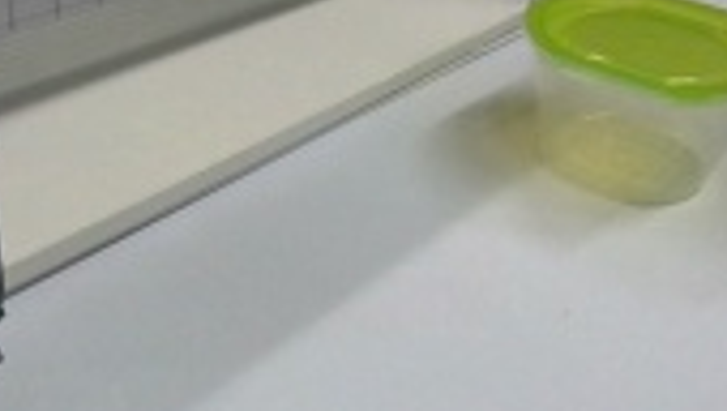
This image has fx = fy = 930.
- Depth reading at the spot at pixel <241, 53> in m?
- 0.45 m
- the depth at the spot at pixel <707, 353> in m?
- 0.31 m
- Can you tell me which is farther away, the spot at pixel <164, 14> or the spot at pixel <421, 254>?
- the spot at pixel <164, 14>
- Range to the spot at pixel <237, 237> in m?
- 0.35 m
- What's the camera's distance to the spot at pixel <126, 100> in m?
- 0.40 m
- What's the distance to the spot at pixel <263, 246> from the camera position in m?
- 0.34 m
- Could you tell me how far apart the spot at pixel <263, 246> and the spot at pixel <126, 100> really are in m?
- 0.10 m
